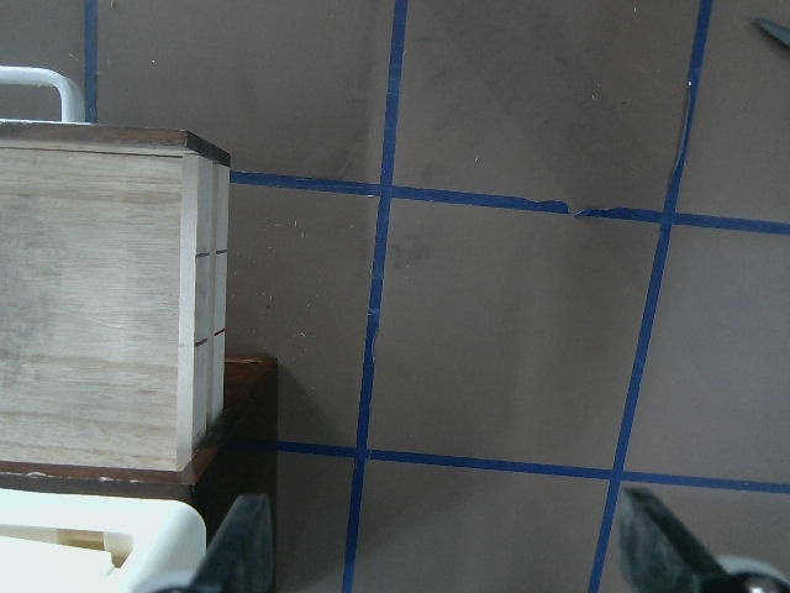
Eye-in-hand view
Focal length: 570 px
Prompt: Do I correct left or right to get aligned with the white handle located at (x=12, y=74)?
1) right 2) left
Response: 2

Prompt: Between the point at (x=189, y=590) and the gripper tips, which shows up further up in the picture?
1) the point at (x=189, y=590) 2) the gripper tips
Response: 2

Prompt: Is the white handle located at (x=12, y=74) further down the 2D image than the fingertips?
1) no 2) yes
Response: 1

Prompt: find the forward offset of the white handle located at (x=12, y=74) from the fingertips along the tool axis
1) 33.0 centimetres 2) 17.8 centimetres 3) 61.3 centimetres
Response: 2

